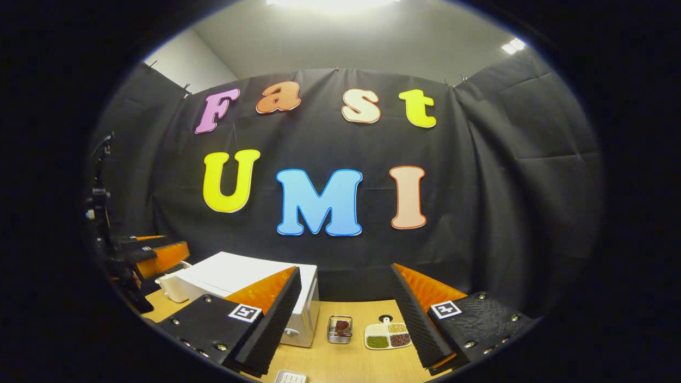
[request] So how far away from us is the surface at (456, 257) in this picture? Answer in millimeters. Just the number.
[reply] 636
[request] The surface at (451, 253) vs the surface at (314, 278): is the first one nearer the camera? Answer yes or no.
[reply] no
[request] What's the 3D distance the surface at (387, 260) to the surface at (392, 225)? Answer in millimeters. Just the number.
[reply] 168
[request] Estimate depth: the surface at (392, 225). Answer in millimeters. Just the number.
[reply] 655
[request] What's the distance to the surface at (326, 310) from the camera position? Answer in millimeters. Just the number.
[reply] 526
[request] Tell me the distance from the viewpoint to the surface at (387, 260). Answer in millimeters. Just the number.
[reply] 638
